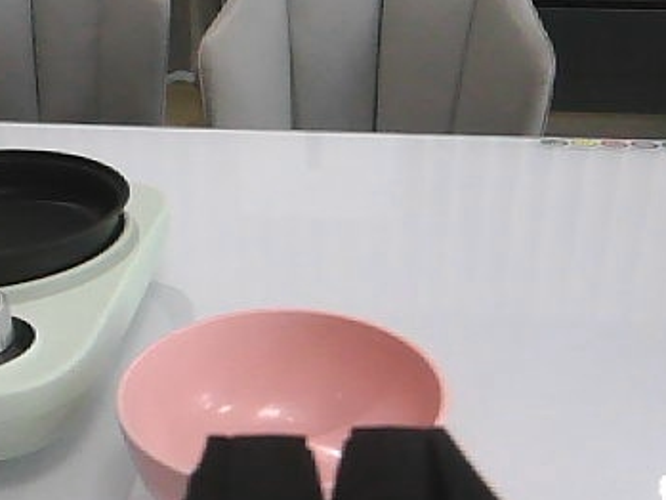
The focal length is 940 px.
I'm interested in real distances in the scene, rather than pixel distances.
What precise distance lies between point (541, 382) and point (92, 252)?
0.798ft

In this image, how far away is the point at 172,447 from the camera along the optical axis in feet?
1.26

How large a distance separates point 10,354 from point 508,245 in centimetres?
38.2

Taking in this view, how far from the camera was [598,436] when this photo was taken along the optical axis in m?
0.46

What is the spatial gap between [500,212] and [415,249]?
10.0 cm

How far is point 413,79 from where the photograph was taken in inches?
51.92

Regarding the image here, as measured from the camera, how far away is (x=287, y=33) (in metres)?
1.31

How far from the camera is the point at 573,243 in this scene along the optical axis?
2.202ft

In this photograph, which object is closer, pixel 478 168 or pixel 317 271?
pixel 317 271

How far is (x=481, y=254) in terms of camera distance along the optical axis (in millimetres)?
649

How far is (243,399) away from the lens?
0.42 metres

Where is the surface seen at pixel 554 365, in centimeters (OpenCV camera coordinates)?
(12.1, 6.3, 51.8)

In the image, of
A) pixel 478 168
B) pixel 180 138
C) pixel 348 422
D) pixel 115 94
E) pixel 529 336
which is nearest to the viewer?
pixel 348 422

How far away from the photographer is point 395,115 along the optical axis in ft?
4.39

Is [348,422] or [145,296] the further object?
[145,296]

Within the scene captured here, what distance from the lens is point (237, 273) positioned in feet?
1.99

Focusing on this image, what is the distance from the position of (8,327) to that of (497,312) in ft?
0.97

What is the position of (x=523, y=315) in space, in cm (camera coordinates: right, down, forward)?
(11.5, 4.0, 56.9)

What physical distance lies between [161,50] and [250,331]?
1326 mm

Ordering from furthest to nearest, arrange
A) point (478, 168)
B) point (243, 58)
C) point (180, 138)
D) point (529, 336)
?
point (243, 58), point (180, 138), point (478, 168), point (529, 336)

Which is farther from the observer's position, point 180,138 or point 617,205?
point 180,138

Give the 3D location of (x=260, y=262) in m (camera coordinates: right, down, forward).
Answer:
(-0.049, 0.008, 0.627)

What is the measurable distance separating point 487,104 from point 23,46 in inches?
36.37
